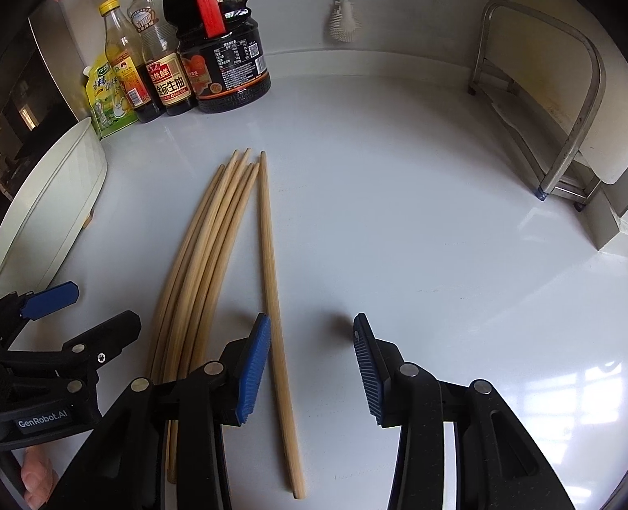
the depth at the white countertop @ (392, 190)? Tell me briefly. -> Depth: 0.170 m.
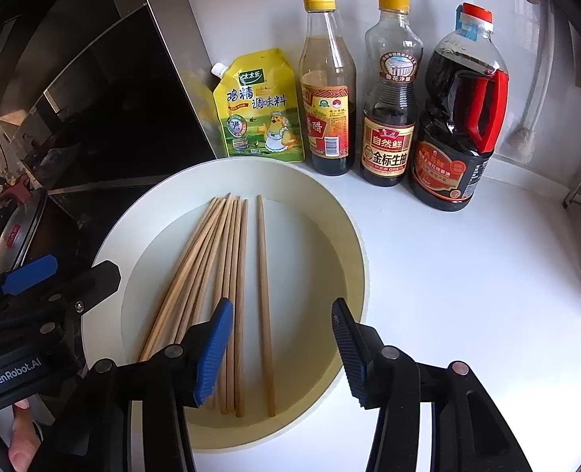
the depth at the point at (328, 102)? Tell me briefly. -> Depth: 0.238 m.
